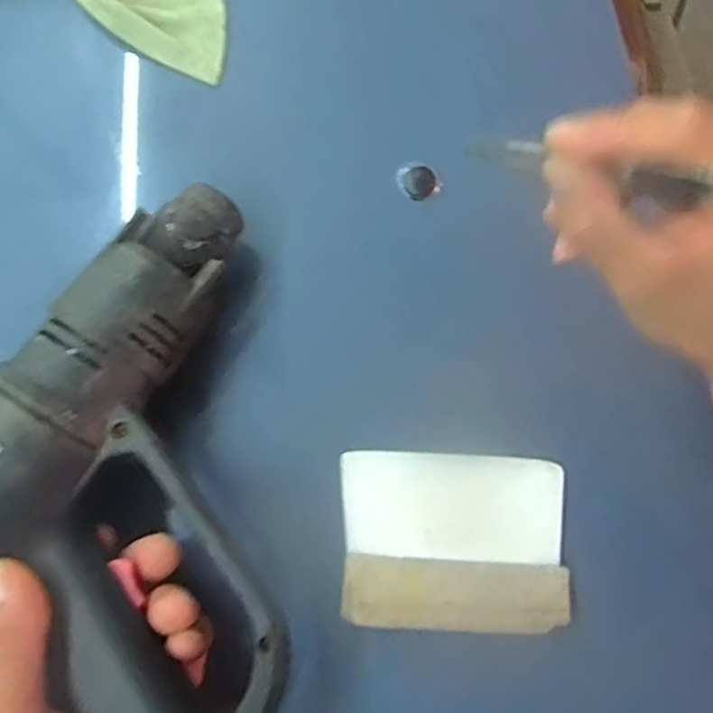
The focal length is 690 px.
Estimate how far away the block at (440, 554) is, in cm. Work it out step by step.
Edges: (344, 570), (569, 570)
Physical size ≈ 10.1 cm
Apparent size = 569 - 344 = 225 px
Depth = focal length × physical size / apparent size = 690 × 10.1 / 225 = 31.0 cm
